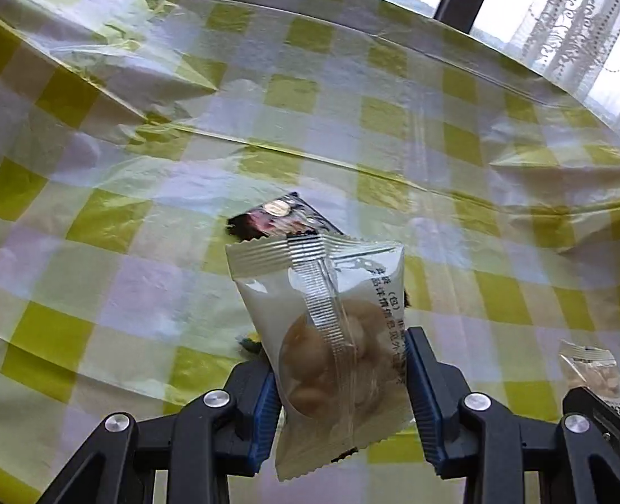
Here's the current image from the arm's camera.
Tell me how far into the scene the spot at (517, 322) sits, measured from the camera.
10.2 in
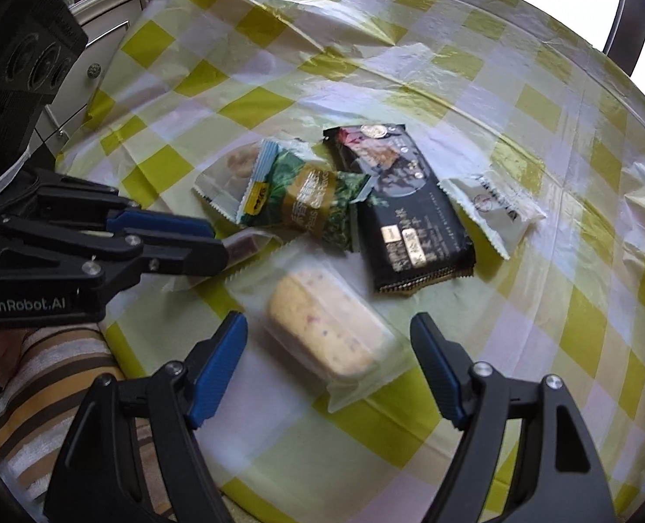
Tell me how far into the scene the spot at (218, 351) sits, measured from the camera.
3.3 in
